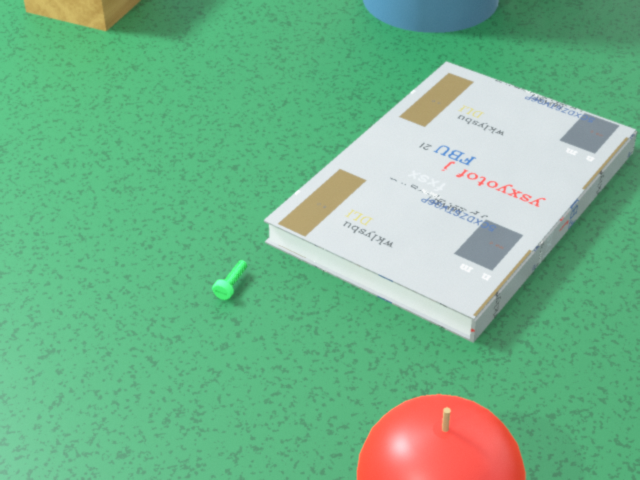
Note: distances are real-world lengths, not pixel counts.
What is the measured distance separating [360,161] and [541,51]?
0.171m

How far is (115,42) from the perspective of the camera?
27.76 inches

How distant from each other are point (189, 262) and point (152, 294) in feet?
0.089

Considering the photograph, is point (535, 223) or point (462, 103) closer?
point (535, 223)

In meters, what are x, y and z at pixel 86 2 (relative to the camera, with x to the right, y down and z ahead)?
(-0.145, -0.147, 0.707)

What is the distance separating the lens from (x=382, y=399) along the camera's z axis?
0.486 metres

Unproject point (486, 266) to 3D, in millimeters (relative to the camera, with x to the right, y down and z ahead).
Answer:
(77, 12, 526)

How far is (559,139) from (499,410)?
0.588ft

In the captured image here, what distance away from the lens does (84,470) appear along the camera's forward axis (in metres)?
0.460

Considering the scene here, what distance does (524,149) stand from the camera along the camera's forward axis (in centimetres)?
59.3

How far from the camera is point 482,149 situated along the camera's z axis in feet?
1.948

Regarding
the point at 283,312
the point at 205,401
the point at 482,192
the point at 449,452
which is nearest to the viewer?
the point at 449,452

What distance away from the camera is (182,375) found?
49.8 cm

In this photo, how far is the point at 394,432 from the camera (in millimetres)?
406

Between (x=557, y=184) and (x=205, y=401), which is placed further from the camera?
(x=557, y=184)

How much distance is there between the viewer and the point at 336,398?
0.487 m

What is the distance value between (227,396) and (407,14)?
1.028ft

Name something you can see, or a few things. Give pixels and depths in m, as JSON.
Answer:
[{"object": "book", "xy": [453, 197], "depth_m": 0.564}]
